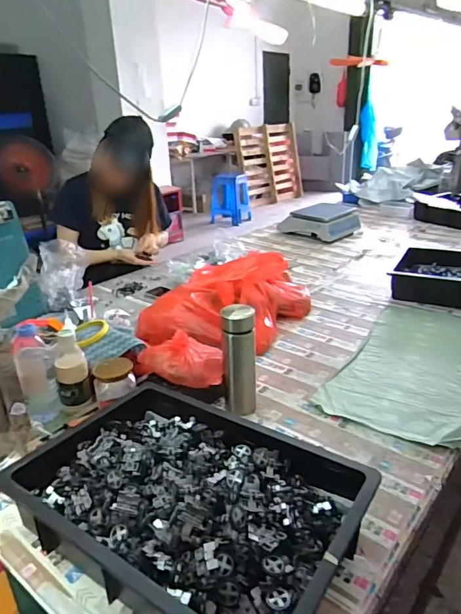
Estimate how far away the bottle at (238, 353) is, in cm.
86.6
